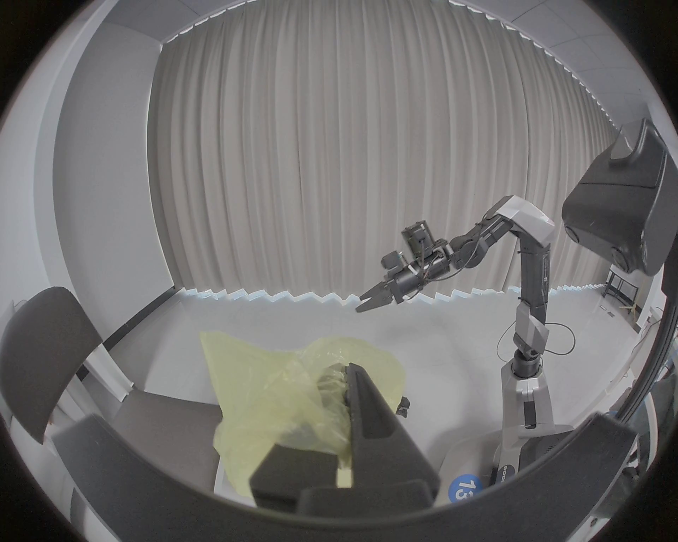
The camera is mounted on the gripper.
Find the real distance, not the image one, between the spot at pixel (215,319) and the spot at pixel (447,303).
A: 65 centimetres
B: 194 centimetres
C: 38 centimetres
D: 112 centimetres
B
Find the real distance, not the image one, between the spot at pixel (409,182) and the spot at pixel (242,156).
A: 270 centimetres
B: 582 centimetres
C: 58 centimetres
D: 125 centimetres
D
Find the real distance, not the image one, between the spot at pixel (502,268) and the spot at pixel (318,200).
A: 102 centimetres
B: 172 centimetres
B
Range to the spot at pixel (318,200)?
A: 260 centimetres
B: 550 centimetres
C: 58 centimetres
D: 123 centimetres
D
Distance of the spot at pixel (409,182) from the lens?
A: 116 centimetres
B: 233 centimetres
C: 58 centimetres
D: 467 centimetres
A
